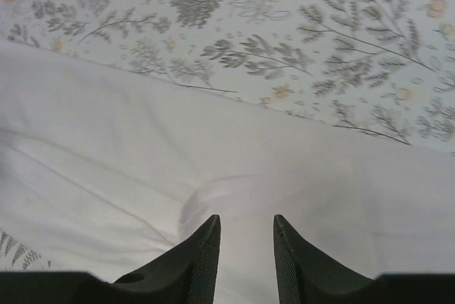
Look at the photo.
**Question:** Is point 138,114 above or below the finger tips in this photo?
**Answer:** In the photo, point 138,114 is above the finger tips.

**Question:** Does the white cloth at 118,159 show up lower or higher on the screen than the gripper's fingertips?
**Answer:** The white cloth at 118,159 is higher in the image.

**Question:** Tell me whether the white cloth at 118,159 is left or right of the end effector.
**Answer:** Easy: left.

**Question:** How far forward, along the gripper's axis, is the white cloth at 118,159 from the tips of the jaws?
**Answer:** Something like 0.15 metres.

